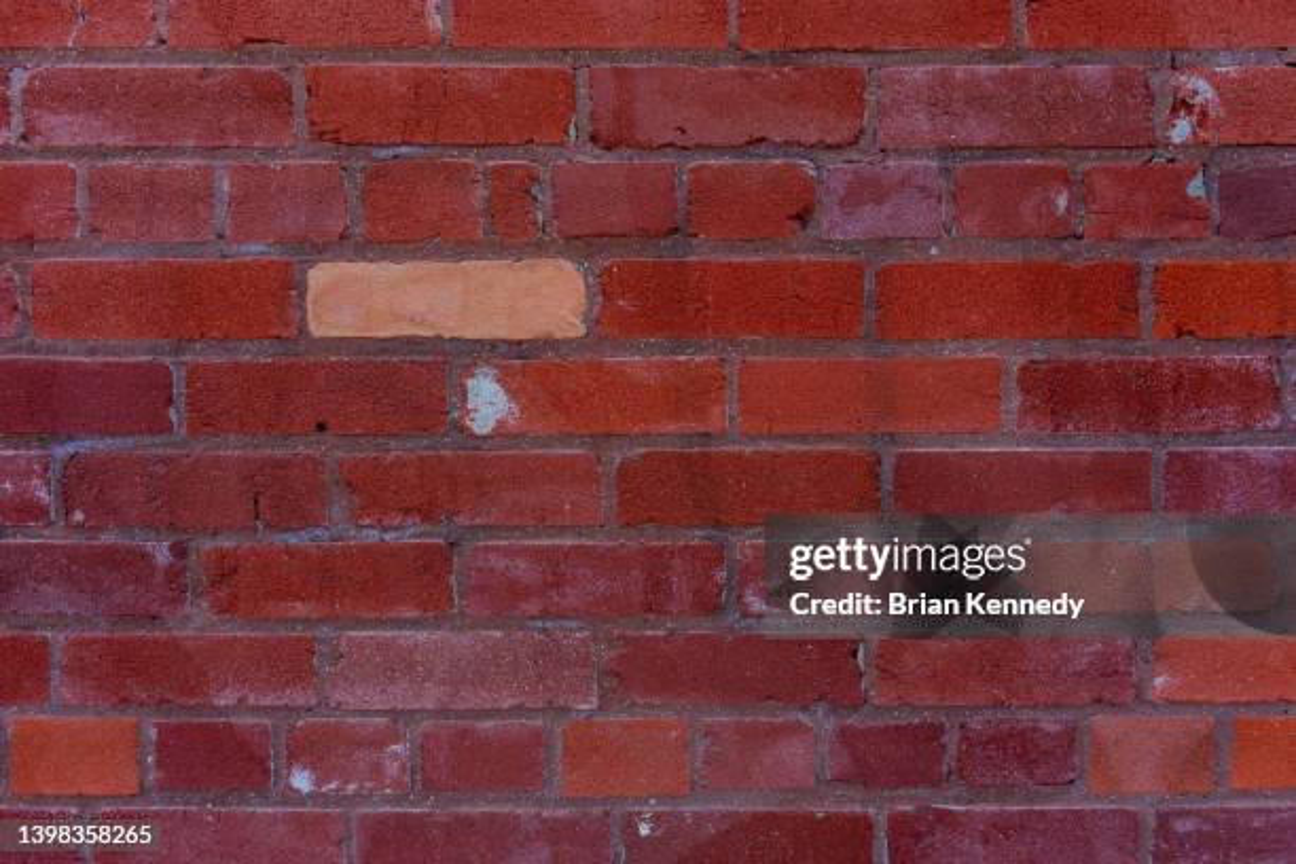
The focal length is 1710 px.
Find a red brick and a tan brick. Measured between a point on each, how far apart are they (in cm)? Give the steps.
Red brick: pixel (725, 106), depth ≈ 128.6 cm
Tan brick: pixel (447, 299), depth ≈ 129.4 cm
Difference in the image plane ≈ 25.5 cm
Depth difference = 129.4 − 128.6 = 0.8 cm
Straight-line distance = √(difference in the image plane² + depth difference²) = √(25.5² + 0.8²) = 25.5 cm
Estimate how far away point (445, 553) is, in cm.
131.0
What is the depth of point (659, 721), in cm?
131.7
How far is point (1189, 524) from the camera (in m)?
1.306
